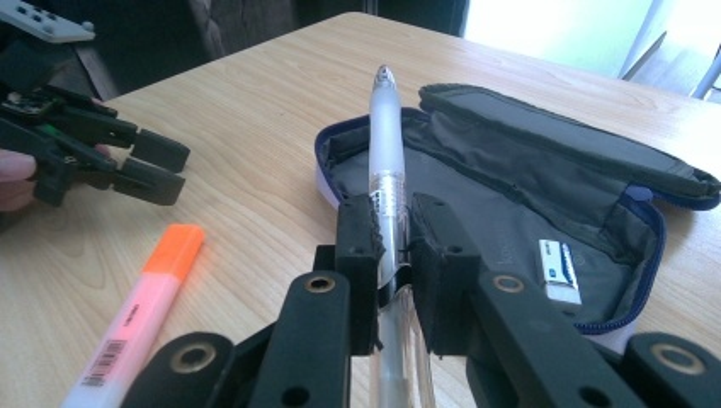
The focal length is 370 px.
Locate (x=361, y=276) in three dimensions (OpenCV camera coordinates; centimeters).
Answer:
(0.0, 1.5, 7.4)

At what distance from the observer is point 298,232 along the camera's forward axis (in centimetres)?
26.0

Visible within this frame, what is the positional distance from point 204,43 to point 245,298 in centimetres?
114.1

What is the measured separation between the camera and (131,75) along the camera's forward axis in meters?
1.041

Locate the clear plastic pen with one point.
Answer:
(386, 143)

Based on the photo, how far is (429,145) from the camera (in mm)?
313

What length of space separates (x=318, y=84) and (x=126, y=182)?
0.244 metres

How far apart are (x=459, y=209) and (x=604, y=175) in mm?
92

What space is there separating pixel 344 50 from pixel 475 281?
0.478 m

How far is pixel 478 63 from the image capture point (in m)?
0.451

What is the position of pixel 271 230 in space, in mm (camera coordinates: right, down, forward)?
(-63, 19, 263)

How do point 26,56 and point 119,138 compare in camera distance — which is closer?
point 26,56

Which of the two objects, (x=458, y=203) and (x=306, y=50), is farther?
(x=306, y=50)

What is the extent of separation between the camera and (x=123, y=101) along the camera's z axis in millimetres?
413

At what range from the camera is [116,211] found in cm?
28.2

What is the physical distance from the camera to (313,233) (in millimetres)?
258

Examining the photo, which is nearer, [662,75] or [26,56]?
[26,56]

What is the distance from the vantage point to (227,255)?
0.247 meters
